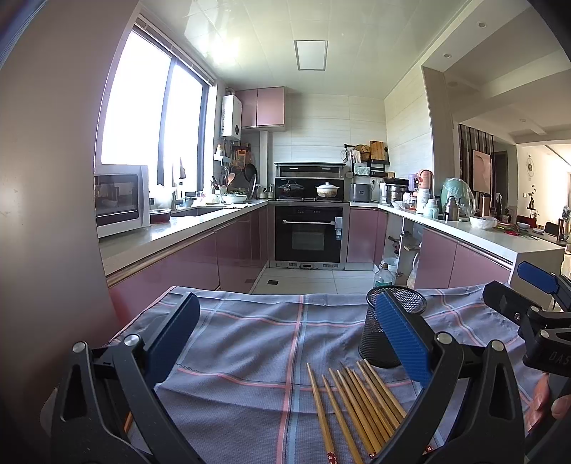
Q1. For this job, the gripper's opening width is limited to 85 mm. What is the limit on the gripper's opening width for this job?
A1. The gripper's opening width is limited to 85 mm.

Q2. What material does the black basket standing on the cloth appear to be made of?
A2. The basket appears to be made of metal mesh.

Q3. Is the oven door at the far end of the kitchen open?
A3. No, it is closed.

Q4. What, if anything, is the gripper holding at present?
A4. Nothing; it appears empty.

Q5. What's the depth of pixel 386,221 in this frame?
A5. 2.15 meters

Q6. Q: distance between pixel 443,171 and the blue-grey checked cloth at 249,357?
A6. 2.03 meters

